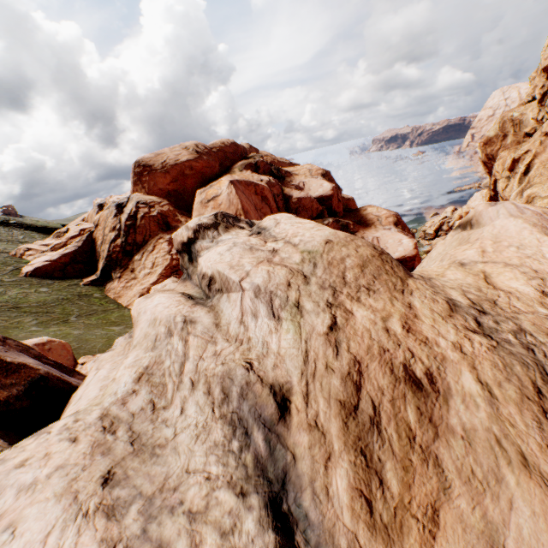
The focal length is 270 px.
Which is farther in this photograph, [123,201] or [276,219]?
[123,201]

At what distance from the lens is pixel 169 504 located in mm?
1364

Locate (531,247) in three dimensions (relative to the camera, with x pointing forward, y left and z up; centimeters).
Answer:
(278, -261, 27)

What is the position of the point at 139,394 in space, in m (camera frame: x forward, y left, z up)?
(2.04, 1.00, -0.90)

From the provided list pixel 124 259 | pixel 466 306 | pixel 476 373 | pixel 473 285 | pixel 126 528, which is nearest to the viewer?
pixel 126 528

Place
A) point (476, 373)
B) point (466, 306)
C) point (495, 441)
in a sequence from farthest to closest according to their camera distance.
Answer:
point (466, 306) > point (476, 373) > point (495, 441)

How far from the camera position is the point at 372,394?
158 centimetres

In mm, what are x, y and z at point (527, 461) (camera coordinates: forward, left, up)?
(1302, -1206, -893)

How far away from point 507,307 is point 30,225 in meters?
84.9

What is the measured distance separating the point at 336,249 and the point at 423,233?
242ft

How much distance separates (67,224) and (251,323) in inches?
3299

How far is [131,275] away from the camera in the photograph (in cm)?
3369

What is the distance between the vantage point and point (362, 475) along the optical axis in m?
1.38

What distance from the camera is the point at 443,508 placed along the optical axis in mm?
1244

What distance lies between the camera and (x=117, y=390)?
6.68 feet

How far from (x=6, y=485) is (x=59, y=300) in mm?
35369

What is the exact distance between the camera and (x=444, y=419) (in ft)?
4.68

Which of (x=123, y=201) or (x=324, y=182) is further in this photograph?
(x=324, y=182)

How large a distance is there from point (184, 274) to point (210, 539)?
3798 millimetres

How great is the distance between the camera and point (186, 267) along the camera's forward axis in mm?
4551

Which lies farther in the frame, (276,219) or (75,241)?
(75,241)

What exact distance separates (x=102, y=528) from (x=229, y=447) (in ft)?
2.14

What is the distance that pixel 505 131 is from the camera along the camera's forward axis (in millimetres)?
39438
